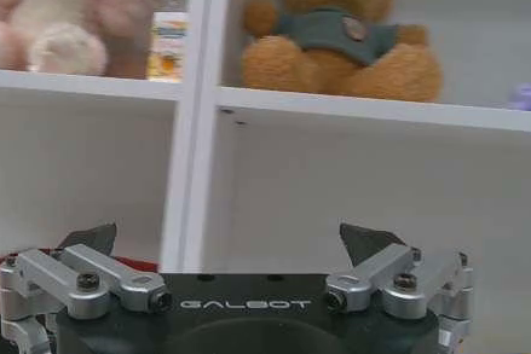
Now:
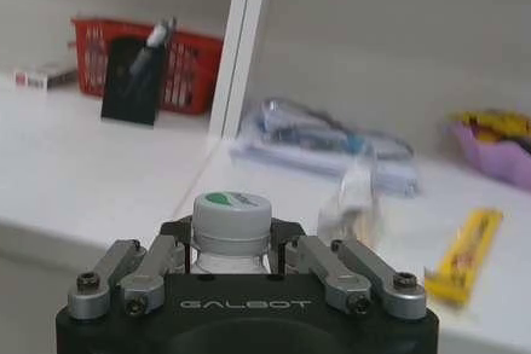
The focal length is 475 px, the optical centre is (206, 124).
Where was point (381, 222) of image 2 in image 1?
out of view
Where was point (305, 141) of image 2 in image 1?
out of view
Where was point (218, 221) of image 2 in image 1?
out of view
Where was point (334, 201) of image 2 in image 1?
out of view
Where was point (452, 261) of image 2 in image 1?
out of view
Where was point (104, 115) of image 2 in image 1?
out of view
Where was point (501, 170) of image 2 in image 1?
out of view
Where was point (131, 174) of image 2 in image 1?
out of view
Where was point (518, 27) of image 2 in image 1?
out of view
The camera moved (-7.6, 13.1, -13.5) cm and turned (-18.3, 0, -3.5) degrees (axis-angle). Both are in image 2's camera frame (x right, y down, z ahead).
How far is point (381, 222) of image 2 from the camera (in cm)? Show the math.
Match in image 1: out of view, so can't triangulate
Depth by eye: about 43.8 cm
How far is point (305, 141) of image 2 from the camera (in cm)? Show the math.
Match in image 1: out of view, so can't triangulate
Depth by eye: about 60.5 cm
